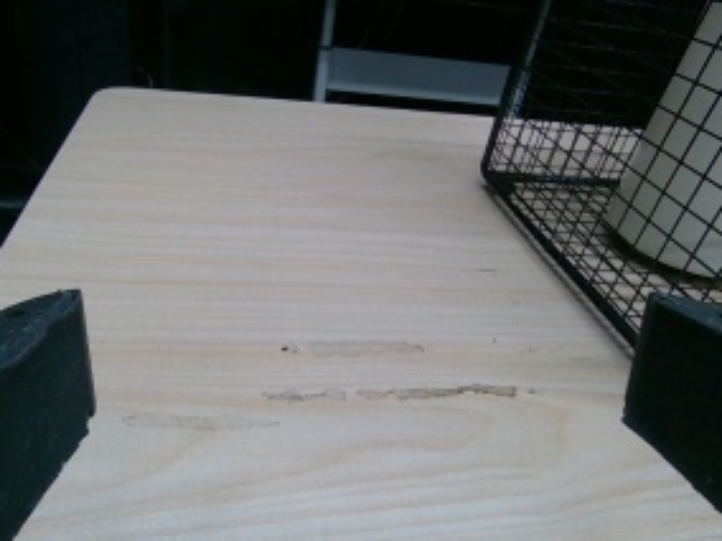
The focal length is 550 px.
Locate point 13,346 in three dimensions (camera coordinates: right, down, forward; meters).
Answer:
(-0.044, 0.010, 0.066)

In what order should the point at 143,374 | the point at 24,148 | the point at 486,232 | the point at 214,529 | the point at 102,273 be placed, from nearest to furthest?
the point at 214,529 < the point at 143,374 < the point at 102,273 < the point at 486,232 < the point at 24,148

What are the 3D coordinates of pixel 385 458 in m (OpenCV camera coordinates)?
(0.008, 0.062, 0.183)

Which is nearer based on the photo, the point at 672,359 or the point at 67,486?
the point at 672,359

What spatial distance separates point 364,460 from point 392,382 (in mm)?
40

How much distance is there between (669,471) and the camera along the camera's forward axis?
7.82 inches

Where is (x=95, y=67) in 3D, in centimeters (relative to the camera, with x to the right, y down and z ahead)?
(-62.0, -47.5, 123.4)

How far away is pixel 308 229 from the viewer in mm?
301

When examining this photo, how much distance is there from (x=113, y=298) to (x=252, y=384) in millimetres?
78

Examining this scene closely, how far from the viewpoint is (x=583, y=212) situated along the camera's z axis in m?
0.361

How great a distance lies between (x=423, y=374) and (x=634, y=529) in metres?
0.083

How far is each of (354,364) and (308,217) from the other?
0.120m

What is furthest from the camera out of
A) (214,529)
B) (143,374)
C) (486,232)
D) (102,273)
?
(486,232)

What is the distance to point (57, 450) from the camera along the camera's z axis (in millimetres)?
75

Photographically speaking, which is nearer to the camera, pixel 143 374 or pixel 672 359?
pixel 672 359

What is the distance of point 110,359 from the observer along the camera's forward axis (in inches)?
7.82

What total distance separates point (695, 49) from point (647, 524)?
237 mm

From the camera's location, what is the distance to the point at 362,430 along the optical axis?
0.191 metres

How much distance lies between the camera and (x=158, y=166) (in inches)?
13.39

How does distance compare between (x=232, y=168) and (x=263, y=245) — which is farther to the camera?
(x=232, y=168)

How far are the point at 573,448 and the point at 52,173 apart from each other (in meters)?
0.307

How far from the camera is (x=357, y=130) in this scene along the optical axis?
0.445 m

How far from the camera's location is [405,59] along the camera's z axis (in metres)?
2.199
